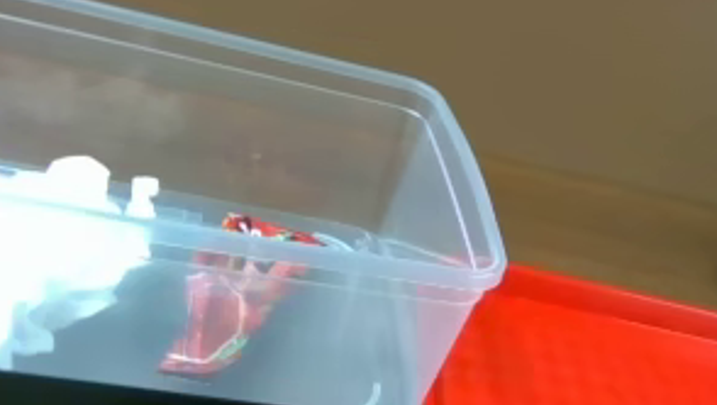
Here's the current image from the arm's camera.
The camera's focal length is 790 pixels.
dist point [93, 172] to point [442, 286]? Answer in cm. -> 19.5
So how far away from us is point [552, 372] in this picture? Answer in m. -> 0.409
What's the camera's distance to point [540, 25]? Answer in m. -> 0.598
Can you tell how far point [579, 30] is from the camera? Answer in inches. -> 23.7
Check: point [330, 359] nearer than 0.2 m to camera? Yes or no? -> no
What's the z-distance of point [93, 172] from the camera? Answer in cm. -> 39.2
